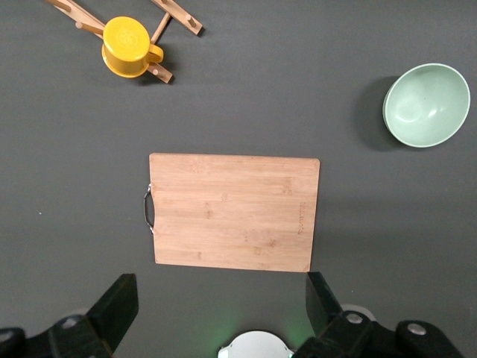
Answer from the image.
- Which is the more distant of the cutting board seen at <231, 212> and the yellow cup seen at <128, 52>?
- The cutting board
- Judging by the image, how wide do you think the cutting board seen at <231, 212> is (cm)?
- 32.5 cm
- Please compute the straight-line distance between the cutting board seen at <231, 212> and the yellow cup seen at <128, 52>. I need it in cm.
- 33.1 cm
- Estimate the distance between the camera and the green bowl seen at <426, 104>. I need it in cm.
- 50.9 cm
